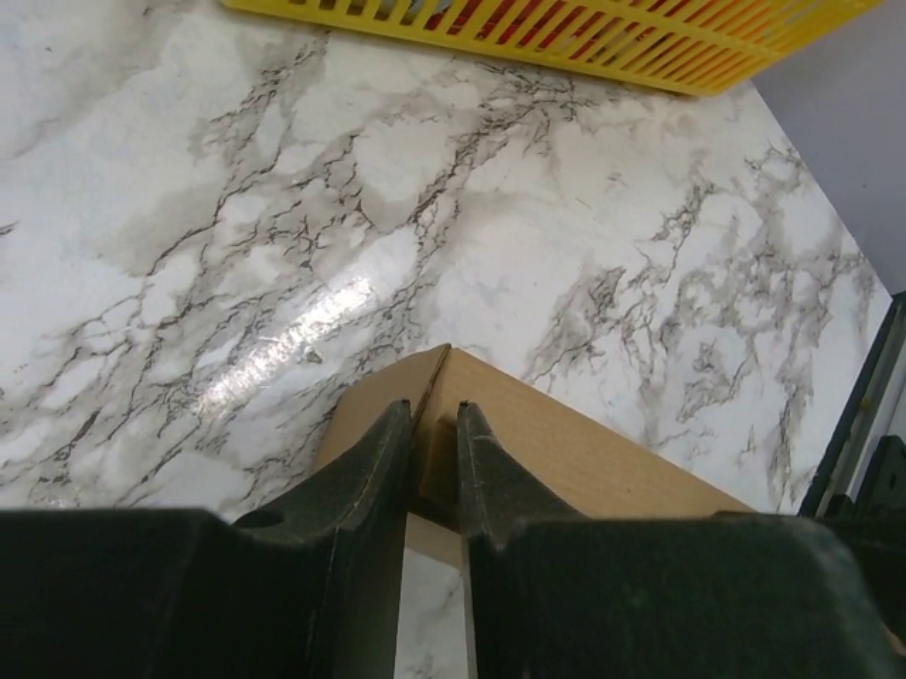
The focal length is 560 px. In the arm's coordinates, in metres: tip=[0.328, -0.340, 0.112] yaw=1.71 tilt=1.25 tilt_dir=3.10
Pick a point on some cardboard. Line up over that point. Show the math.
Cardboard: pixel (602, 473)
Going straight down, the gripper lands at: (433, 416)
Gap right in the picture ≈ 0.055 m
Gap up in the picture ≈ -0.013 m
Picture right, in the arm's axes = (cos(yaw), sin(yaw)) = (cos(1.71), sin(1.71)) = (-0.139, 0.990)
Picture up, in the arm's axes = (-sin(yaw), cos(yaw)) = (-0.990, -0.139)
Move = gap right * picture right + gap up * picture up = 0.055 * (-0.139, 0.990) + (-0.013) * (-0.990, -0.139) = (0.005, 0.056) m
Goal = tip + move = (0.328, -0.340) + (0.005, 0.056) = (0.333, -0.284) m
Distance to move = sqrt(0.005^2 + 0.056^2) = 0.056 m
Lined up already (within 0.02 m)? 0.056 >= 0.02, so no
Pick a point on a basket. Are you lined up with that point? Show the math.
Basket: pixel (677, 45)
Going straight down, the gripper lands at: (433, 416)
Gap right in the picture ≈ 0.193 m
Gap up in the picture ≈ 0.268 m
Picture right, in the arm's axes = (cos(yaw), sin(yaw)) = (cos(1.71), sin(1.71)) = (-0.139, 0.990)
Picture up, in the arm's axes = (-sin(yaw), cos(yaw)) = (-0.990, -0.139)
Move = gap right * picture right + gap up * picture up = 0.193 * (-0.139, 0.990) + 0.268 * (-0.990, -0.139) = (-0.292, 0.154) m
Goal = tip + move = (0.328, -0.340) + (-0.292, 0.154) = (0.036, -0.186) m
Distance to move = sqrt((-0.292)^2 + 0.154^2) = 0.330 m
Lined up (within 0.02 m)? 0.330 >= 0.02, so no
